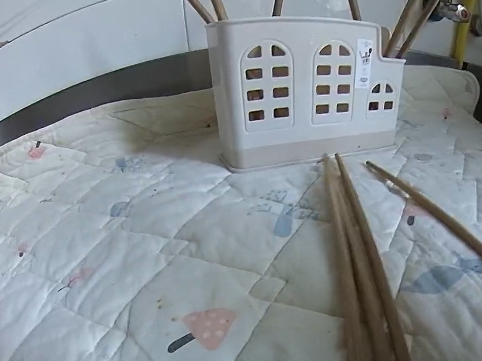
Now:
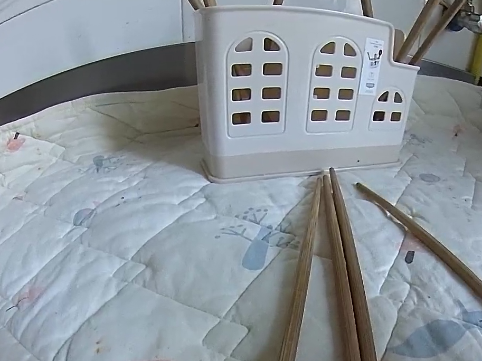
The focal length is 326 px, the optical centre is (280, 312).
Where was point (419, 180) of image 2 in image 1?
[414, 159]
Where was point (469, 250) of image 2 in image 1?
[462, 213]
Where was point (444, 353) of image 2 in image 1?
[447, 290]
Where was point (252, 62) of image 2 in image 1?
[262, 66]
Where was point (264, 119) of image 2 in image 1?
[276, 115]
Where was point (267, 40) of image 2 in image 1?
[274, 47]
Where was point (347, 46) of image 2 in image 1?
[342, 47]
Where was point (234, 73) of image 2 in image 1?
[247, 77]
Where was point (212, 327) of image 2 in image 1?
[255, 282]
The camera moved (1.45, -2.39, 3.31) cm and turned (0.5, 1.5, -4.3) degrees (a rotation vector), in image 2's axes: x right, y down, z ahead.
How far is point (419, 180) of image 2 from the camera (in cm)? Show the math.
In image 1: (414, 159)
Lens distortion: too large to triangulate
Depth by eye ≈ 26.8 cm
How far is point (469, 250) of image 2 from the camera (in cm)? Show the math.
In image 1: (462, 213)
Lens distortion: too large to triangulate
Depth by eye ≈ 20.0 cm
